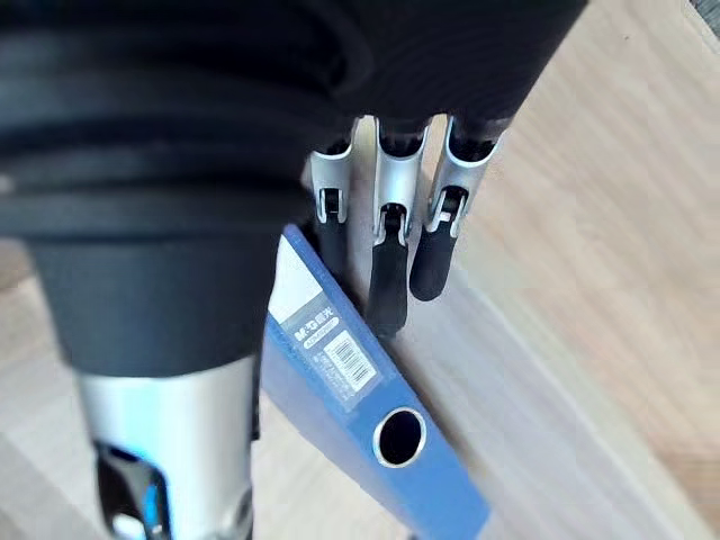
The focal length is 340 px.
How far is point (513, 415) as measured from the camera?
16.7 cm

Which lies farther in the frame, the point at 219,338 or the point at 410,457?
the point at 410,457

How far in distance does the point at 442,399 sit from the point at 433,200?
136 millimetres

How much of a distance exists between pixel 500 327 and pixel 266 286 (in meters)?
0.112

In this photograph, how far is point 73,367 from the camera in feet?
0.176

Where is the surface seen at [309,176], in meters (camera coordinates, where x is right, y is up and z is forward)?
(-0.016, 0.042, 0.134)

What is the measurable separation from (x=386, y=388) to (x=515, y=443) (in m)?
0.074

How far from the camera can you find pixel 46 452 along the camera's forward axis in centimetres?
30.3

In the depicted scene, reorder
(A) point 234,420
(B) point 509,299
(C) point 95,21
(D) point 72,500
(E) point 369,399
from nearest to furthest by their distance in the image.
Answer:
(C) point 95,21 → (A) point 234,420 → (B) point 509,299 → (E) point 369,399 → (D) point 72,500

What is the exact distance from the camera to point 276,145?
0.163 ft

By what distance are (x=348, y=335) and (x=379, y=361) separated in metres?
0.023

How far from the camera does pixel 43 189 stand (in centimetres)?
4.4

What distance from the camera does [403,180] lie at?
0.373 ft

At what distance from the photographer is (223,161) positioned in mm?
48

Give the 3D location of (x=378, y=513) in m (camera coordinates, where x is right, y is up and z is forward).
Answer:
(0.034, -0.276, 0.402)

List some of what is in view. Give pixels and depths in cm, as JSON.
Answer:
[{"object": "folder", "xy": [433, 478], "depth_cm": 18.8}]

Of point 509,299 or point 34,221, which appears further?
point 509,299

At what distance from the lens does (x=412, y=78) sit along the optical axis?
0.058 meters
